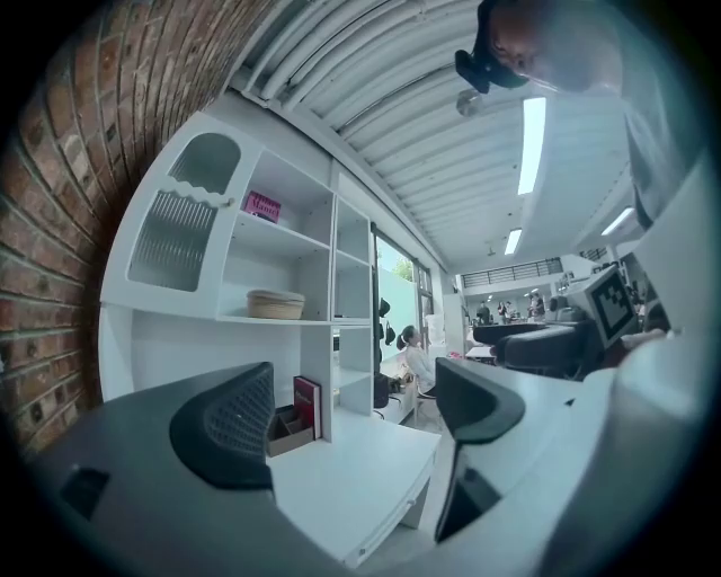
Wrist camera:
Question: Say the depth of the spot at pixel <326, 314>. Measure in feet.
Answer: 2.2 feet

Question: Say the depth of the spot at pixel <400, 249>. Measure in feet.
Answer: 10.4 feet

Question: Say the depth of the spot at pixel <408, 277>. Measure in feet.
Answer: 11.1 feet

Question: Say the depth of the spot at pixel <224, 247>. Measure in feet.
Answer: 1.3 feet

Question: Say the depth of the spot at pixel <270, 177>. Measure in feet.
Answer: 2.1 feet

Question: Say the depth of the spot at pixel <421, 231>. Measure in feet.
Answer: 9.8 feet

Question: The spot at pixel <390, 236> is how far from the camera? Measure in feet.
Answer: 9.0 feet

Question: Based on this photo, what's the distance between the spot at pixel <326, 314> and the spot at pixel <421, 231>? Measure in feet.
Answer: 9.5 feet

